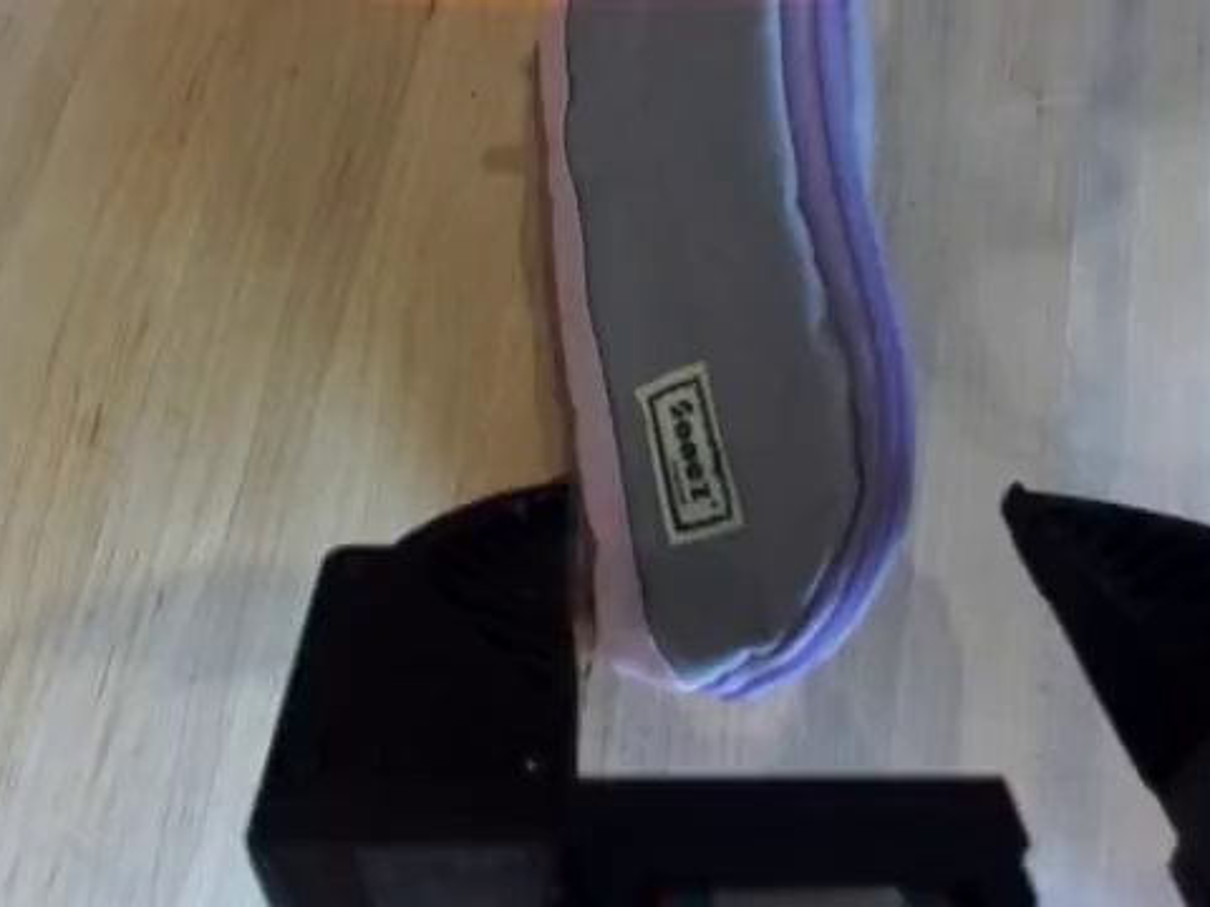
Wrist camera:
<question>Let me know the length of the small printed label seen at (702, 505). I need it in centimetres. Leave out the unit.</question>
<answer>3.9</answer>
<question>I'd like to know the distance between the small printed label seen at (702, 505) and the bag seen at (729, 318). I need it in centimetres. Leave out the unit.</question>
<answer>4.3</answer>
